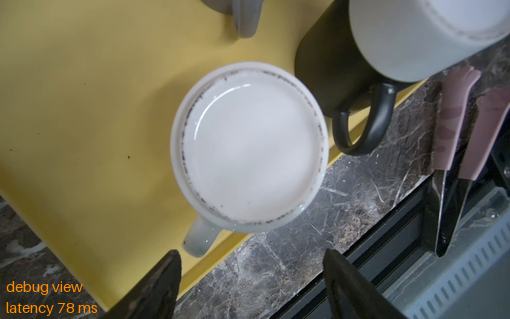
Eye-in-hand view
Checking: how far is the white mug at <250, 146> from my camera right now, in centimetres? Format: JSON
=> {"answer_cm": 8.7}
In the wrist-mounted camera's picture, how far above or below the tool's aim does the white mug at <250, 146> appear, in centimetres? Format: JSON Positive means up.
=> {"up_cm": 5.4}
